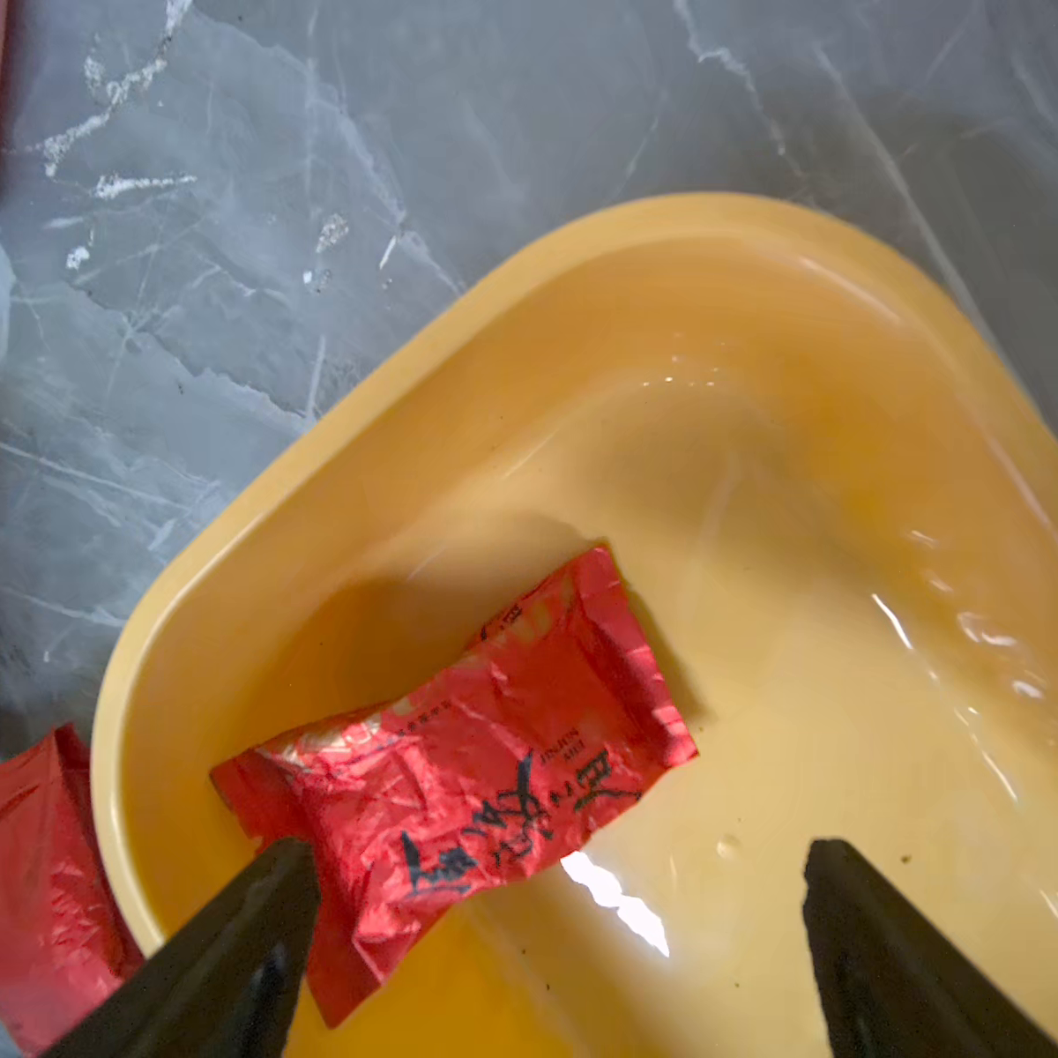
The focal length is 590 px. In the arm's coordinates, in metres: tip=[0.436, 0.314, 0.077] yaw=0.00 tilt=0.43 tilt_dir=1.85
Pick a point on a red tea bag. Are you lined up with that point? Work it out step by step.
Red tea bag: pixel (439, 791)
Where the gripper would land: (570, 782)
Error right in the image: about -0.025 m
Error up in the image: about 0.000 m
Image right, in the arm's axes = (cos(yaw), sin(yaw)) = (cos(0.00), sin(0.00)) = (1.000, 0.000)
Image up, in the arm's axes = (-sin(yaw), cos(yaw)) = (0.000, 1.000)
Move = error right * image right + error up * image up = -0.025 * (1.000, 0.000) + 0.000 * (0.000, 1.000) = (-0.025, 0.000) m
New position = tip + move = (0.436, 0.314) + (-0.025, 0.000) = (0.411, 0.314) m
Length of the move = sqrt((-0.025)^2 + 0.000^2) = 0.025 m
Lined up (within 0.02 m)? 0.025 >= 0.02, so no
